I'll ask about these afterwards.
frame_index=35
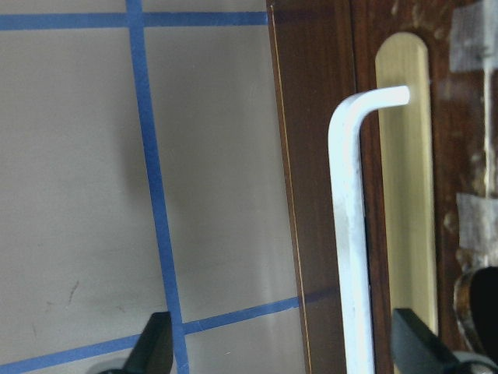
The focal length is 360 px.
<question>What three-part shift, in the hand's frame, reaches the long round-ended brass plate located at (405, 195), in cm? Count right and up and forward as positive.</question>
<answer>+5.4, +5.5, +0.3</answer>
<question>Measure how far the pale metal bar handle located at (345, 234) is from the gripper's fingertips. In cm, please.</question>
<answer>4.8</answer>
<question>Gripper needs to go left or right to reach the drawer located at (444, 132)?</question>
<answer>right</answer>
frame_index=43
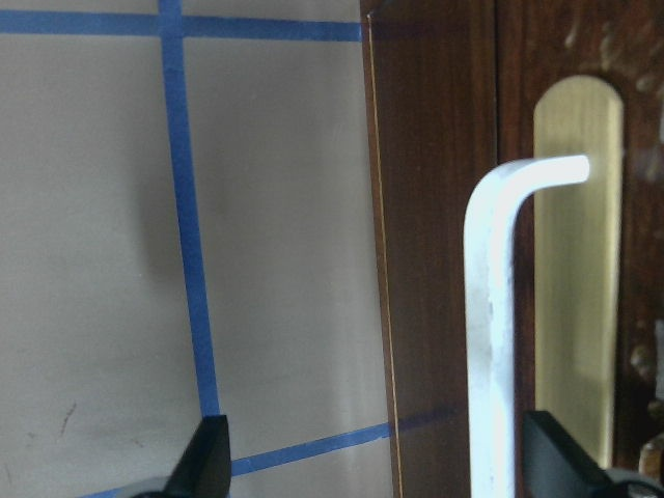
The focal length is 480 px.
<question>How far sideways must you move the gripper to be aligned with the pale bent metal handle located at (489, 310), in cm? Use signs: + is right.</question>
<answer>+2.9</answer>
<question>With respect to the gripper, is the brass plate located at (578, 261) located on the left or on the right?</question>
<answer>right</answer>
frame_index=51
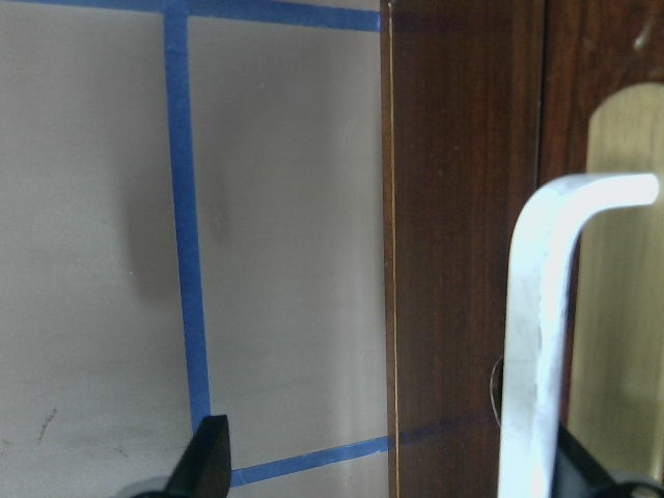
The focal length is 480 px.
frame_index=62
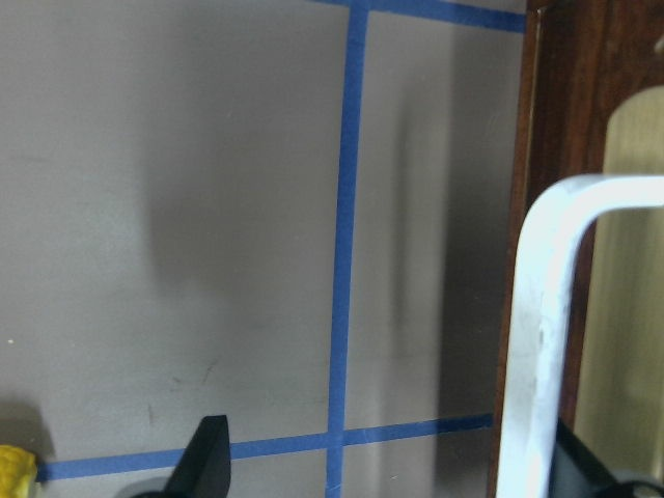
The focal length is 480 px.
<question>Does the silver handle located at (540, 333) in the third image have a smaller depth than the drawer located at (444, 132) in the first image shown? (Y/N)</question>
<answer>Y</answer>
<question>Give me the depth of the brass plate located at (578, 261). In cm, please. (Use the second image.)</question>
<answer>13.7</answer>
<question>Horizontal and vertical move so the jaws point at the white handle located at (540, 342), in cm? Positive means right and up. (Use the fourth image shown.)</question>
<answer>+4.4, +3.5</answer>
